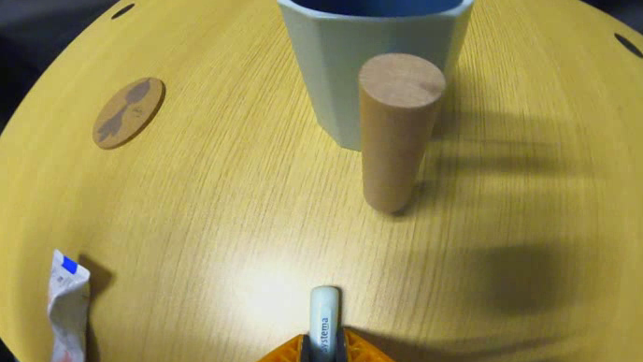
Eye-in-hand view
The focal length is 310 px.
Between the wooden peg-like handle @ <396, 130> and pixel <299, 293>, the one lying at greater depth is pixel <299, 293>.
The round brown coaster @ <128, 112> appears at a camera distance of 0.222 meters.
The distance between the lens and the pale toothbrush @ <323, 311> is 0.130 meters.
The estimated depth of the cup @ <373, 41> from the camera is 0.089 meters.
